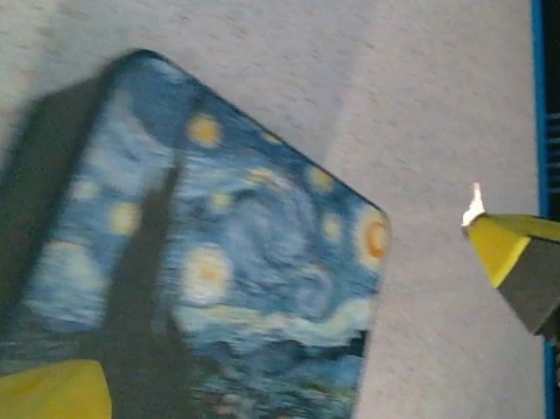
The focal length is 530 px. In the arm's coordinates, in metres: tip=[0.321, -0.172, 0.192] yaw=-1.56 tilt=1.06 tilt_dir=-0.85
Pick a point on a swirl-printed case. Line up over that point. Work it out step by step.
Swirl-printed case: pixel (193, 257)
Spot straight below the gripper: (59, 337)
Offset right in the image ≈ 0.046 m
Offset up in the image ≈ 0.026 m
Image right, in the arm's axes = (cos(yaw), sin(yaw)) = (cos(-1.56), sin(-1.56)) = (0.011, -1.000)
Image up, in the arm's axes = (-sin(yaw), cos(yaw)) = (1.000, 0.011)
Move = offset right × image right + offset up × image up = 0.046 × (0.011, -1.000) + 0.026 × (1.000, 0.011) = (0.027, -0.046) m
Target = tip + move = (0.321, -0.172) + (0.027, -0.046) = (0.348, -0.218) m
Length of the move = √(0.027² + (-0.046)²) = 0.053 m
Lined up before the move (within 0.02 m)? 0.053 ≥ 0.02, so no
